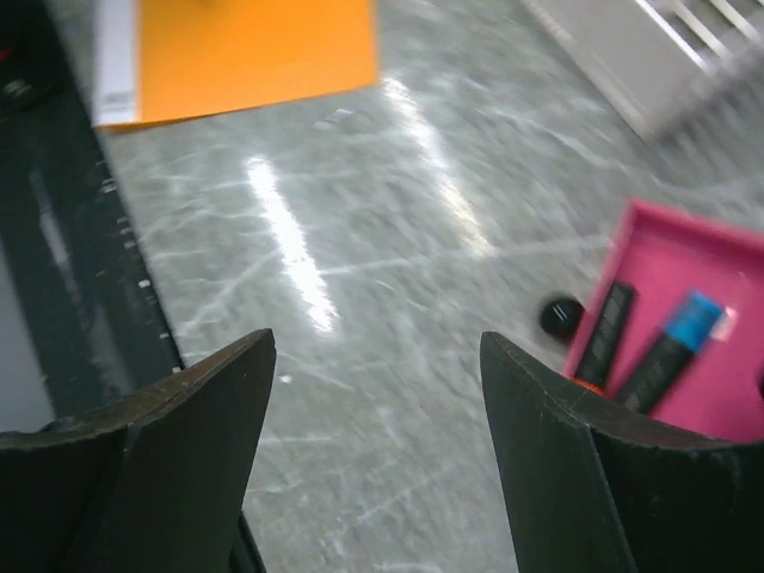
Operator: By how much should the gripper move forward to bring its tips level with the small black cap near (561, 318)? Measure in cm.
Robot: about 9.4 cm
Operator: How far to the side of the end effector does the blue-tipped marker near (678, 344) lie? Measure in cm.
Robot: 18.5 cm right
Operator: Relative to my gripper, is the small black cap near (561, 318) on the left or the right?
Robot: right
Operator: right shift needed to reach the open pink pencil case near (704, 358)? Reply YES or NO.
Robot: YES
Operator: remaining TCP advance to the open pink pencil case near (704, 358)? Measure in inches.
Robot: about 3.0 in
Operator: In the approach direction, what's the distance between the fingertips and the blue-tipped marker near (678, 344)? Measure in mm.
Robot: about 78 mm
